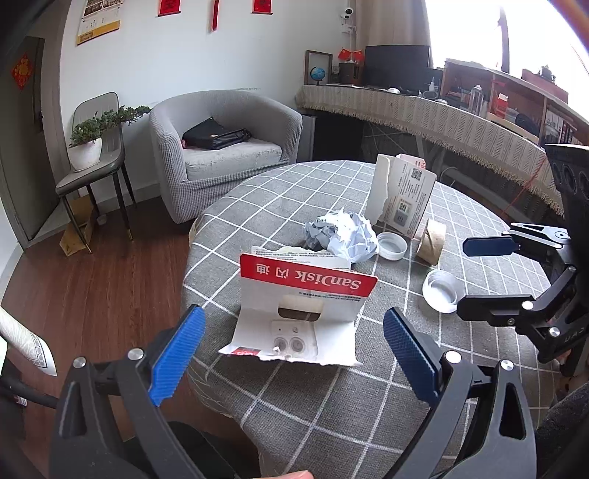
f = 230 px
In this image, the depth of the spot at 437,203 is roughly 29.7 centimetres.
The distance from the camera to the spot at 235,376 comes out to 10.8 centimetres.
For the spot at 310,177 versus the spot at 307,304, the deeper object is the spot at 310,177.
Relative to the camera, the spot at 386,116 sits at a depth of 92.0 centimetres.
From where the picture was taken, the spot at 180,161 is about 77.7 centimetres away.
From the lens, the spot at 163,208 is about 124.5 centimetres away.
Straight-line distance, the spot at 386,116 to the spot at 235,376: 118.3 centimetres.
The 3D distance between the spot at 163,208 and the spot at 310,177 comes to 124.6 centimetres.
